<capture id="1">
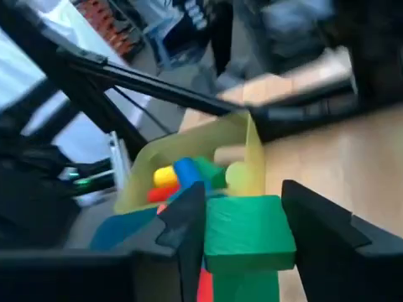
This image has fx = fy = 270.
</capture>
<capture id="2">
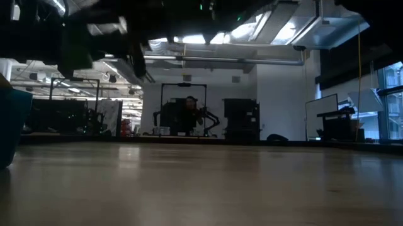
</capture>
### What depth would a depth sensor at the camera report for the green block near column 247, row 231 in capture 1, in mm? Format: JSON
{"answer_mm": 90}

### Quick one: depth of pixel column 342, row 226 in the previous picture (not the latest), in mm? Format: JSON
{"answer_mm": 65}

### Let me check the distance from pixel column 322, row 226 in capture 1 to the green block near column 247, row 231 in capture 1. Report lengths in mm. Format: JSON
{"answer_mm": 27}

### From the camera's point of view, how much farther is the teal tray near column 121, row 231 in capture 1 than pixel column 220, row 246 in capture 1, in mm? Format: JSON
{"answer_mm": 263}

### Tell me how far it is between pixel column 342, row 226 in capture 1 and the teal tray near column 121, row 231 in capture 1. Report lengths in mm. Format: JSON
{"answer_mm": 326}

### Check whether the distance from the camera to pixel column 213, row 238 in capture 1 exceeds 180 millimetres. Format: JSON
{"answer": false}

